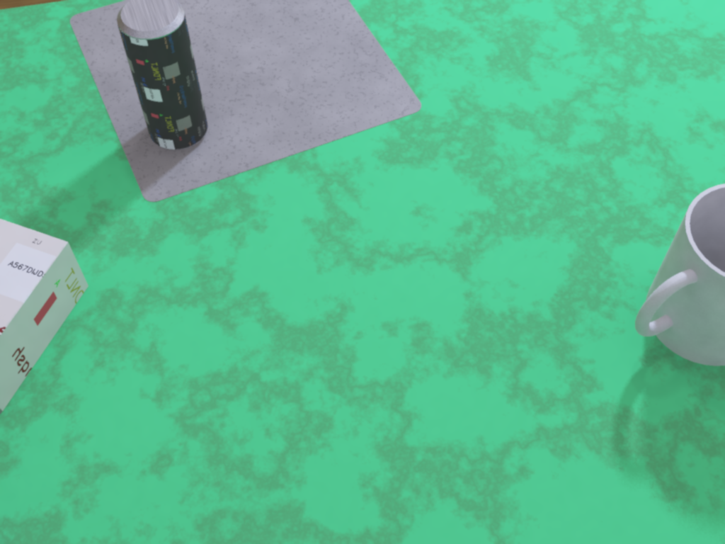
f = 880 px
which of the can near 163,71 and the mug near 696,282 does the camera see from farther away The can.
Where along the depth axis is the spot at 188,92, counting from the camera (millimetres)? 742 millimeters.
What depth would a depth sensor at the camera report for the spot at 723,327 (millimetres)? 625 millimeters.
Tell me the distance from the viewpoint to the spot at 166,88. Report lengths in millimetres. 726 millimeters.
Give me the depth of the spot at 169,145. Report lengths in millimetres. 782 millimeters.
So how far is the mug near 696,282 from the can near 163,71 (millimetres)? 437 millimeters.
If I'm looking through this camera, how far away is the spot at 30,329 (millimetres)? 648 millimeters.
